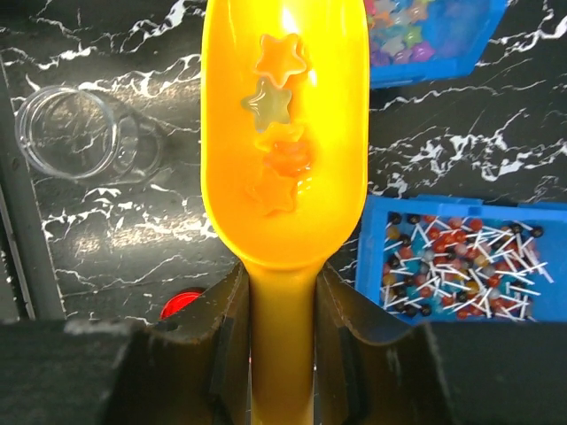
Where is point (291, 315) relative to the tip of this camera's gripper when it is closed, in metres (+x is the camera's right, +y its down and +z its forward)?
(0.003, 0.013, -0.035)

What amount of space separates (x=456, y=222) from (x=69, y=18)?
1.500 ft

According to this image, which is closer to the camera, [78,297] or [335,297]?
[335,297]

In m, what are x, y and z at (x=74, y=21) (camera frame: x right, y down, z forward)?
(-0.209, -0.192, 0.338)

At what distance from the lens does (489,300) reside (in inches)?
15.75

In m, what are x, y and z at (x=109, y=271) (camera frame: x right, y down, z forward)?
(-0.191, 0.059, 0.370)

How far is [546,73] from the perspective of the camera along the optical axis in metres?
0.393

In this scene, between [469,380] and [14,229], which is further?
[14,229]

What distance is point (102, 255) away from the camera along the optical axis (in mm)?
367

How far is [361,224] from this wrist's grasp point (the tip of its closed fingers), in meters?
0.258

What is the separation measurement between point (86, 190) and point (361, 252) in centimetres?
29.4

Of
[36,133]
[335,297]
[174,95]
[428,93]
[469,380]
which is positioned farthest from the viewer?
[428,93]

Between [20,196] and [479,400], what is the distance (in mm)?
438

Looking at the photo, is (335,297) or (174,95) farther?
(174,95)

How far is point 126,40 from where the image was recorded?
13.59 inches

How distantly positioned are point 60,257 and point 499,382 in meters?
0.423

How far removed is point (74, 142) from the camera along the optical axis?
24.6 centimetres

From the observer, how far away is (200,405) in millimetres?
63

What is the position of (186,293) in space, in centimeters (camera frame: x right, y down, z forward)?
(-11.0, 8.4, 37.8)

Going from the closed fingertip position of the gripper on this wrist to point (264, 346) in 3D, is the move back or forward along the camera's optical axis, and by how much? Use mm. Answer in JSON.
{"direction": "back", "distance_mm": 33}

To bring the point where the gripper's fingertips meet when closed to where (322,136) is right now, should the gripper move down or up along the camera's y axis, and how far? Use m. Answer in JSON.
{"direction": "up", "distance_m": 0.046}

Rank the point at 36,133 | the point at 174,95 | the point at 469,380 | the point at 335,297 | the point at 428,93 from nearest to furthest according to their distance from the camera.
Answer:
the point at 469,380 < the point at 335,297 < the point at 36,133 < the point at 174,95 < the point at 428,93

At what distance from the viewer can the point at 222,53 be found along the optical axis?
113 mm

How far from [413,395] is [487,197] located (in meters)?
0.428

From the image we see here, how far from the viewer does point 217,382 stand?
7.0cm

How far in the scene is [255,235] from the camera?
11.4 centimetres

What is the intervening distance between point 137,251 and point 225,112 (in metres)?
0.301
